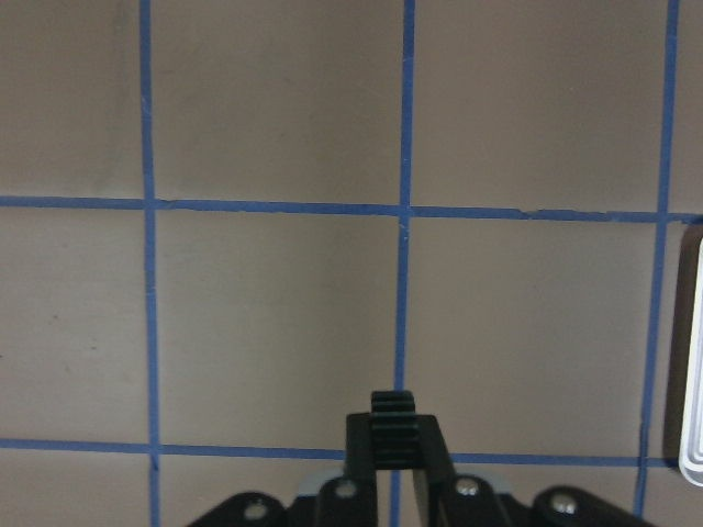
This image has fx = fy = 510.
How far back from the lens is point (163,462)? [millimeters] 505
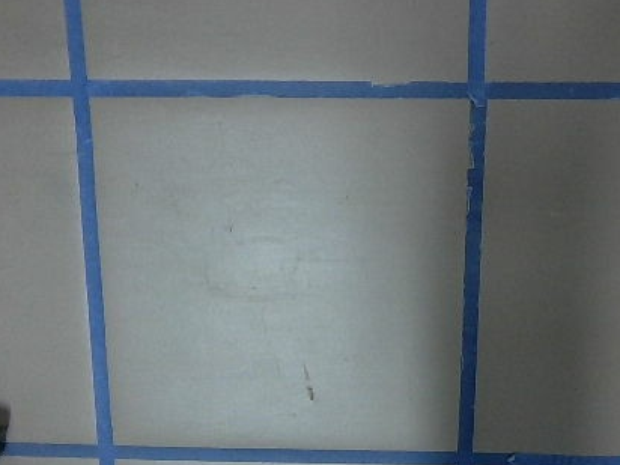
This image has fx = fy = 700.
How far back from the lens is point (152,360)? [millimeters] 466
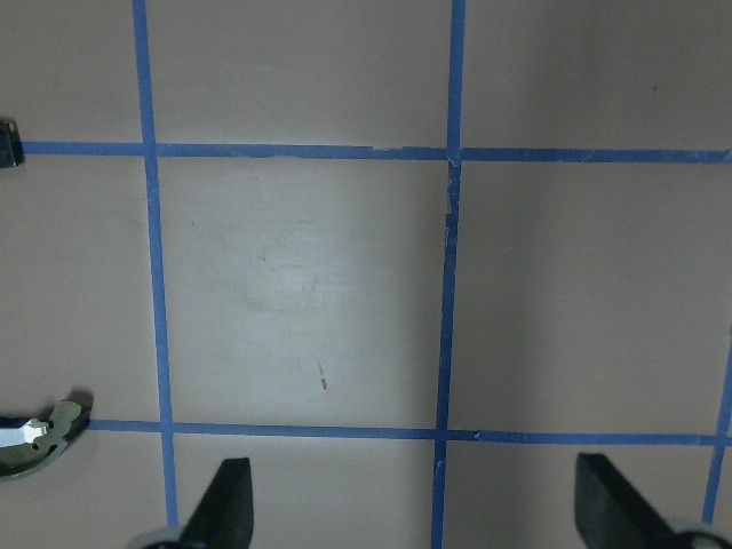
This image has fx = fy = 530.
How far back from the lens is point (150,525)? [millimeters] 489
